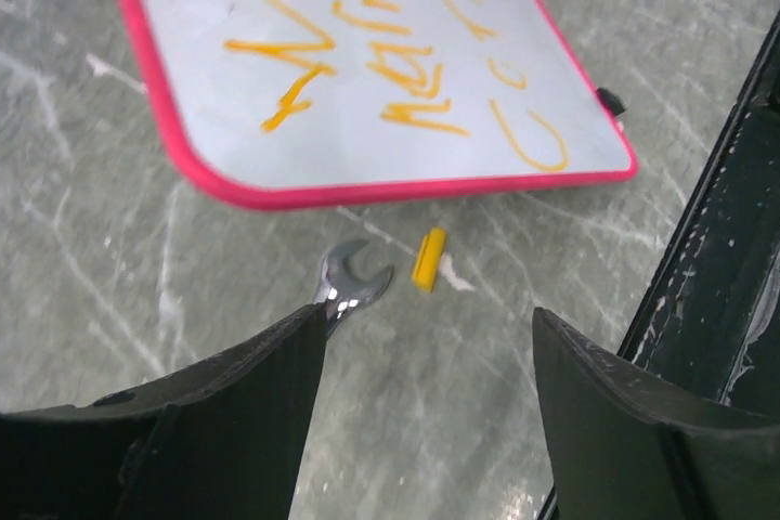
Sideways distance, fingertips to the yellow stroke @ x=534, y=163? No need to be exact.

Right: 0.05 m

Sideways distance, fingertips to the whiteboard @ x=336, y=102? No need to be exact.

Left: 0.04 m

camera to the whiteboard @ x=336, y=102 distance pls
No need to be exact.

0.19 m

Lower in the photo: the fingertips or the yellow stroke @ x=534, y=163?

The fingertips

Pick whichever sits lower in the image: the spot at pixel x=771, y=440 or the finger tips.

The spot at pixel x=771, y=440

